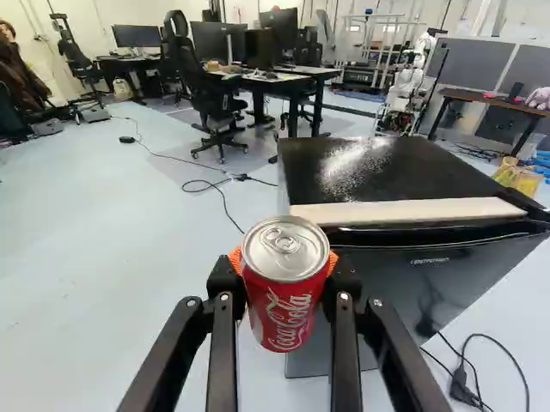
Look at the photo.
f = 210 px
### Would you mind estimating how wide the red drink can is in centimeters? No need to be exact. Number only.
5

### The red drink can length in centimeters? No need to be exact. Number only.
11

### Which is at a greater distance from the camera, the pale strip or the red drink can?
pale strip

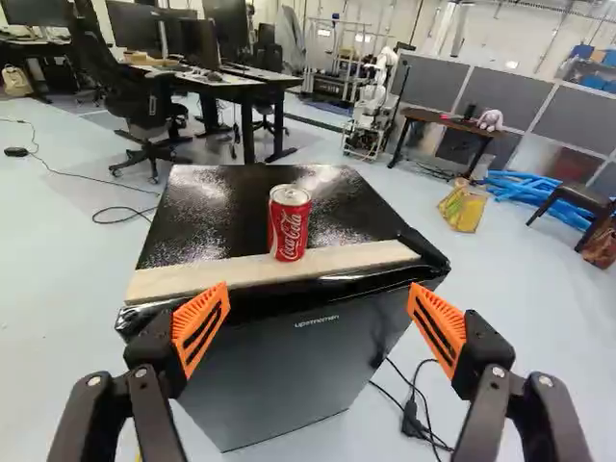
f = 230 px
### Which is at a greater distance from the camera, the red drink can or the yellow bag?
yellow bag

